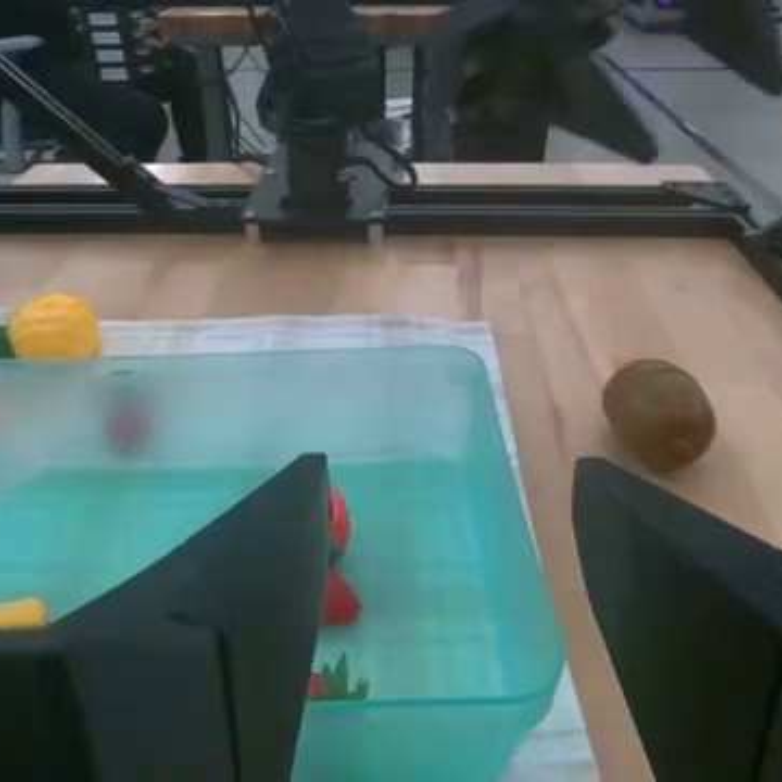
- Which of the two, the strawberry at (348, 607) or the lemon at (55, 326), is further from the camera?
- The lemon.
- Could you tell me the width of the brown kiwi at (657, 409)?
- 1.9 in.
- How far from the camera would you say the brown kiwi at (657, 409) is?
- 14.1 in.
